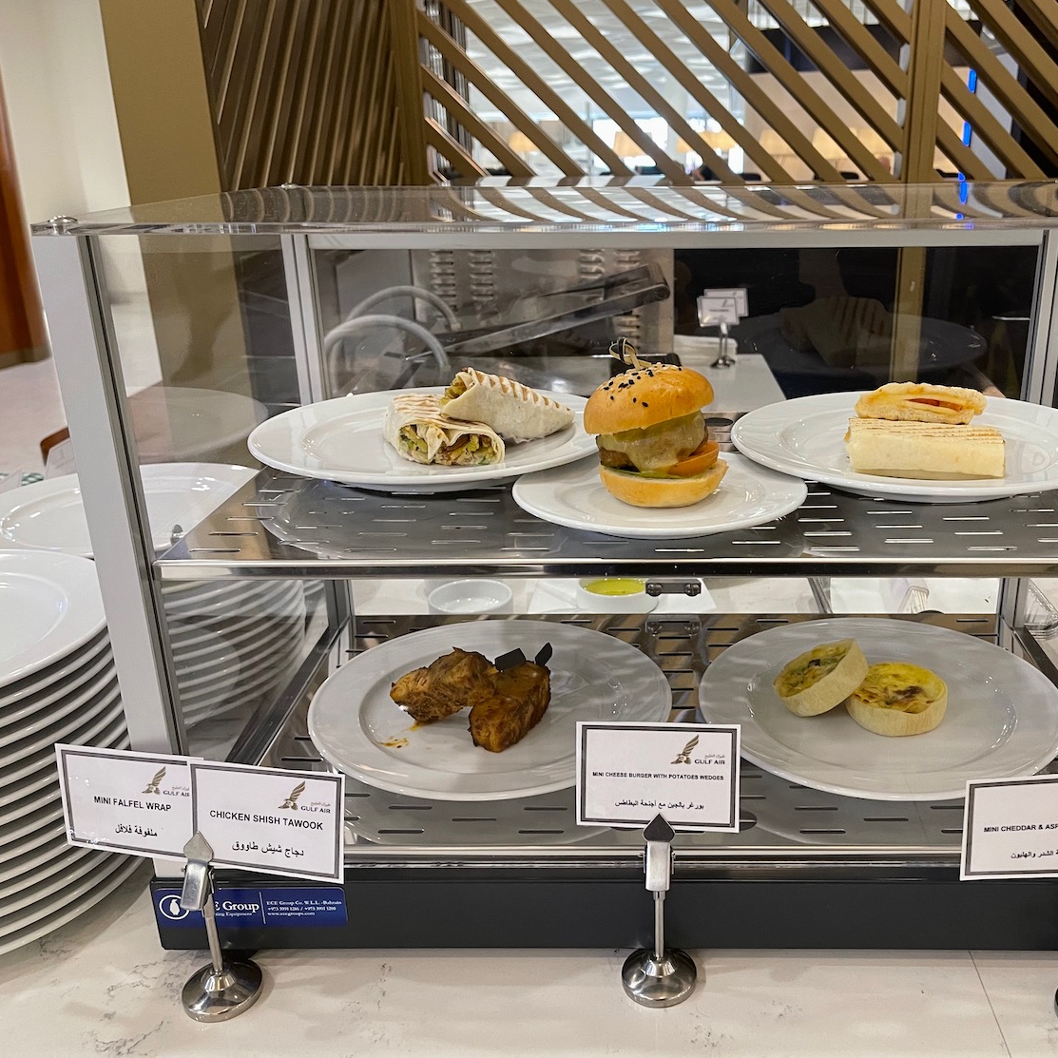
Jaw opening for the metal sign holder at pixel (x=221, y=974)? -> Roughly 1.8 in
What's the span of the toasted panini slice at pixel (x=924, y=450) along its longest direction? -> Roughly 3.9 in
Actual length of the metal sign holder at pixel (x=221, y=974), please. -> Roughly 4.6 in
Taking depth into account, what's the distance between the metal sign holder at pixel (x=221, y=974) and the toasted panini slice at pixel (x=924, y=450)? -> Roughly 21.4 in
